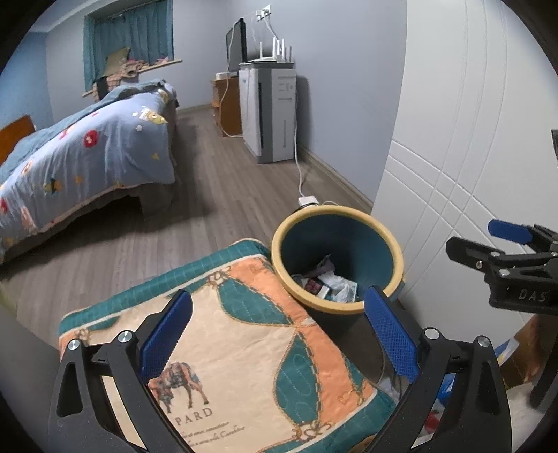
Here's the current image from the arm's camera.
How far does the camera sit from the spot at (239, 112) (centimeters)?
153.9cm
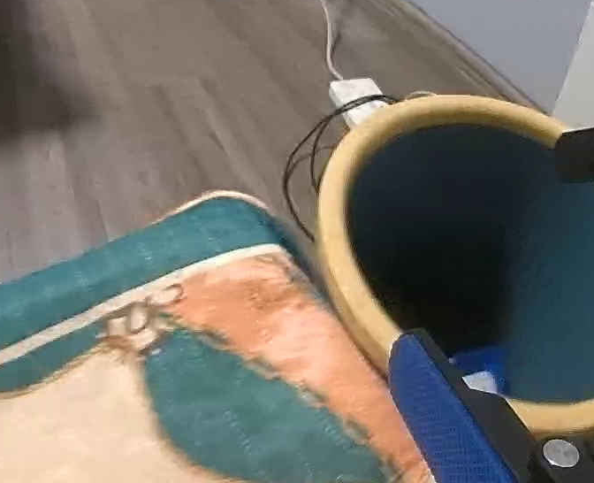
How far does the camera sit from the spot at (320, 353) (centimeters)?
28.0cm
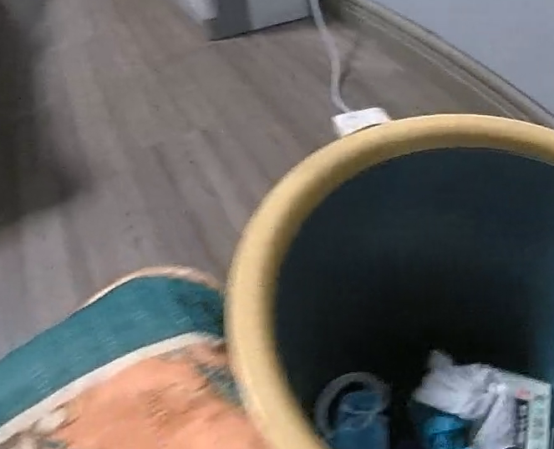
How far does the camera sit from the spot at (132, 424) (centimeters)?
20.0cm
